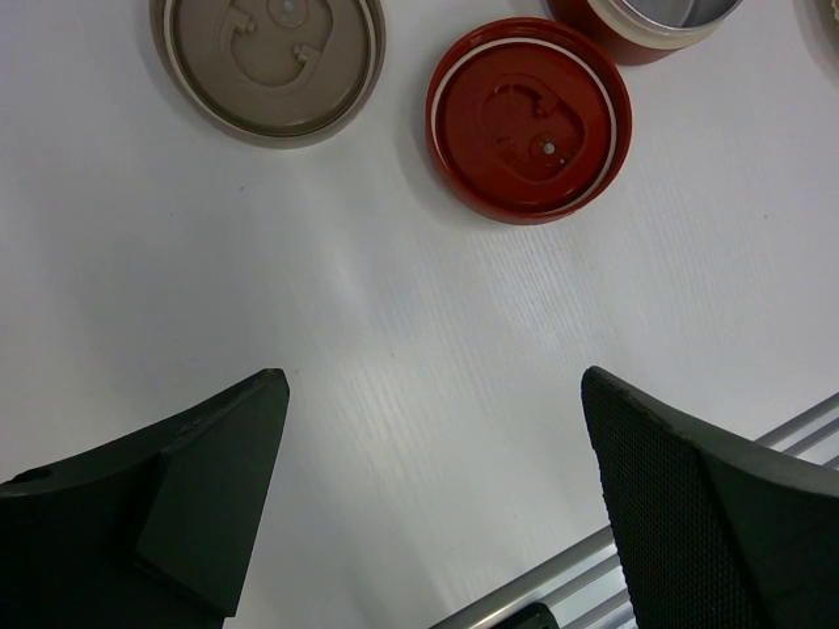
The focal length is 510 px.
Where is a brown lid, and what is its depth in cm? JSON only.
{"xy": [281, 71], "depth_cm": 27.3}
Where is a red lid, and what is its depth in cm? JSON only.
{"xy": [528, 112], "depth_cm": 29.8}
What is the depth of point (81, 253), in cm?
26.4
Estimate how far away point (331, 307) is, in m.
0.30
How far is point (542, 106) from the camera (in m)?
0.30
